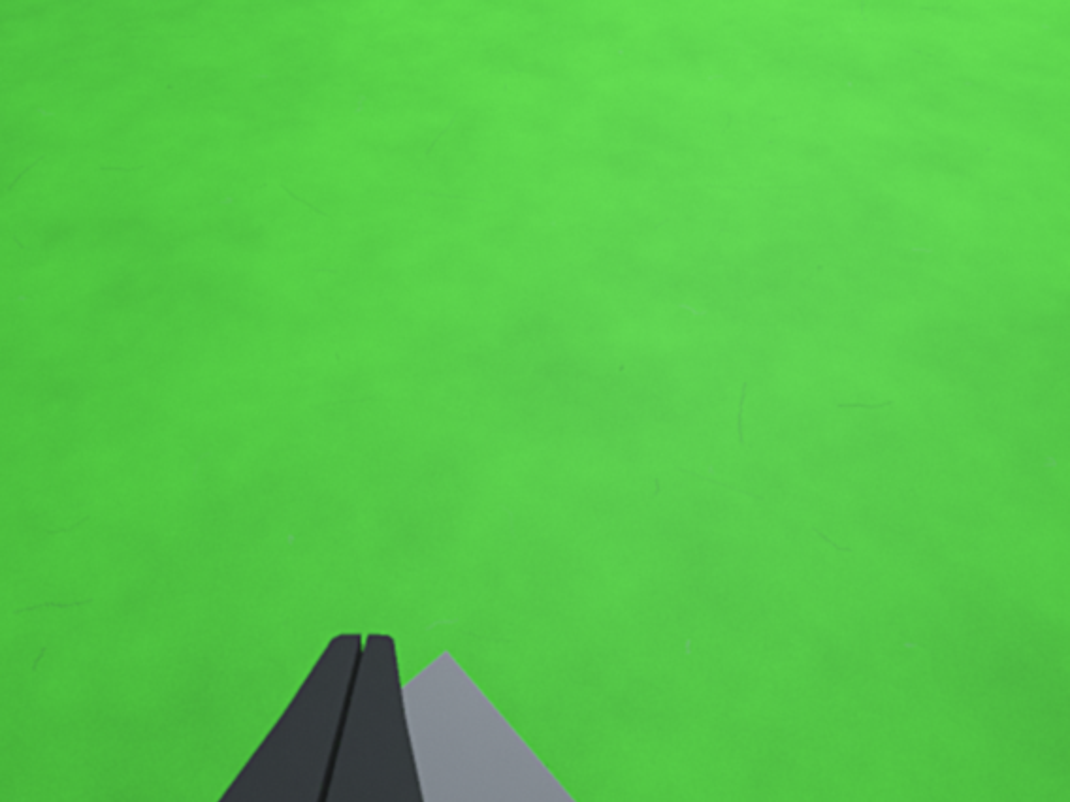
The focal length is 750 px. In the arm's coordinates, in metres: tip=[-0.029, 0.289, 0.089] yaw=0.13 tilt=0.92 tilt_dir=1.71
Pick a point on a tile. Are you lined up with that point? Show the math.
Tile: at (483, 774)
Spot straight below the gripper: (406, 782)
Offset right in the image ≈ 0.017 m
Offset up in the image ≈ 0.002 m
Image right, in the arm's axes = (cos(yaw), sin(yaw)) = (cos(0.13), sin(0.13)) = (0.992, 0.130)
Image up, in the arm's axes = (-sin(yaw), cos(yaw)) = (-0.130, 0.992)
Move = offset right * image right + offset up * image up = 0.017 * (0.992, 0.130) + 0.002 * (-0.130, 0.992) = (0.017, 0.004) m
Target = tip + move = (-0.029, 0.289) + (0.017, 0.004) = (-0.012, 0.293) m
Distance to move = sqrt(0.017^2 + 0.004^2) = 0.017 m
Lined up (within 0.02 m)? 0.017 < 0.02, so yes
